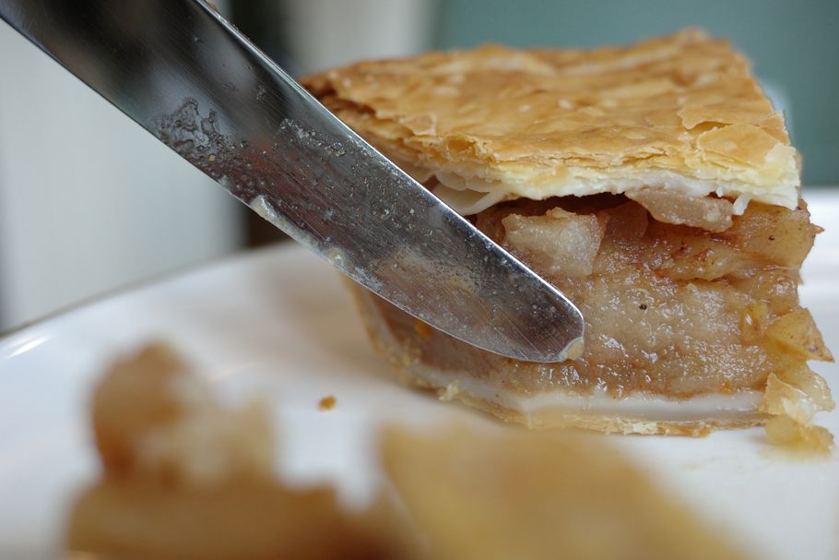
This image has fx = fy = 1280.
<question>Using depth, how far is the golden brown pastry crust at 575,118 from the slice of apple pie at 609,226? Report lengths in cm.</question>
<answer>2.3 cm.</answer>
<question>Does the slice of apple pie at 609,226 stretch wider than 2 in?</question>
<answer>Yes.</answer>
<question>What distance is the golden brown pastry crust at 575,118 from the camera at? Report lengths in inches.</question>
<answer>9.3 in.</answer>
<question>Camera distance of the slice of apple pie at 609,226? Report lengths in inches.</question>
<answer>8.9 in.</answer>
